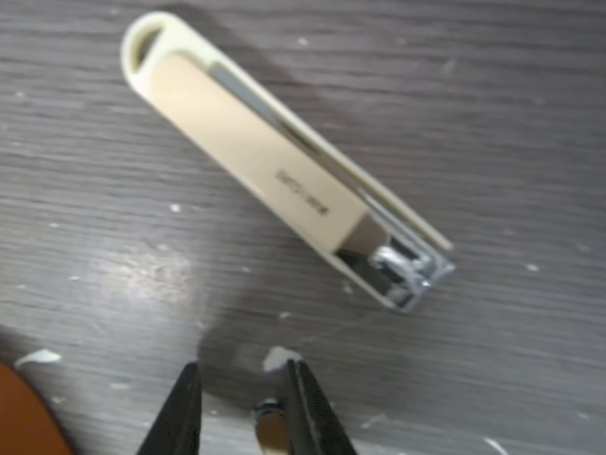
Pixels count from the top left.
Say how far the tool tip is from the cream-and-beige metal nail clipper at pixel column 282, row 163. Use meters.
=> The fingertips are 0.060 m from the cream-and-beige metal nail clipper at pixel column 282, row 163.
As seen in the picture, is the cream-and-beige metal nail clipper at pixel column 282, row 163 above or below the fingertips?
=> In the picture, the cream-and-beige metal nail clipper at pixel column 282, row 163 is above the fingertips.
